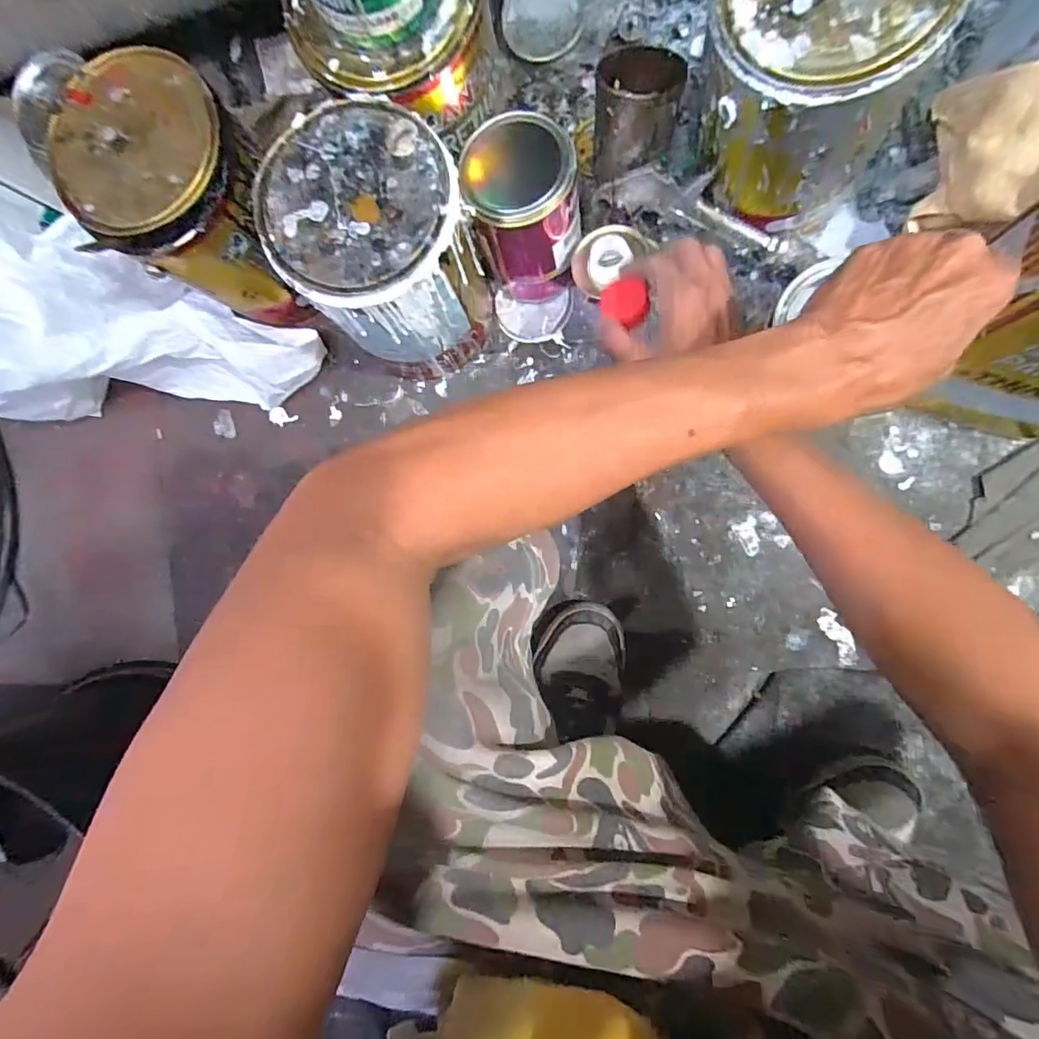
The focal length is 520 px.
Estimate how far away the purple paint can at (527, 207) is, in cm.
51.3
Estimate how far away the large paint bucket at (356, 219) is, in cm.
50.0
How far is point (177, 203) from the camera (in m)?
0.433
